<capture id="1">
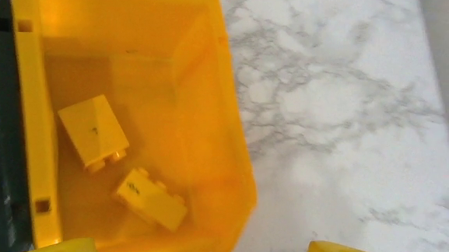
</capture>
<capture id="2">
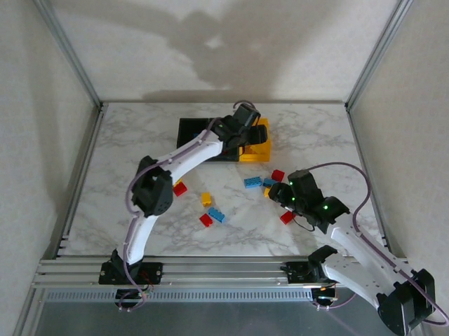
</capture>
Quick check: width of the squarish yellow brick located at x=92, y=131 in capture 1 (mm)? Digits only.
32
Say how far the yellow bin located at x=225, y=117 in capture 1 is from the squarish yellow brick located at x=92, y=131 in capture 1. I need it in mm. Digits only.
86
